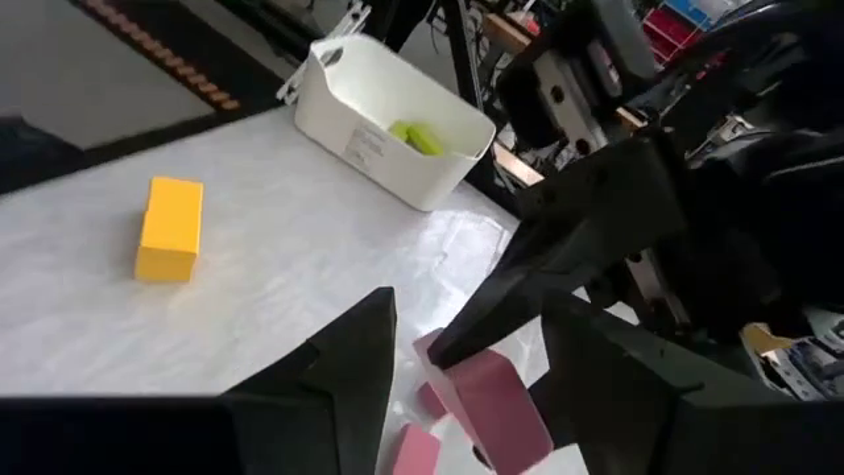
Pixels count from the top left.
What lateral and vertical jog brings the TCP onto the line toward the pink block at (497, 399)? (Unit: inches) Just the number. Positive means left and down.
(-0.3, 0.7)
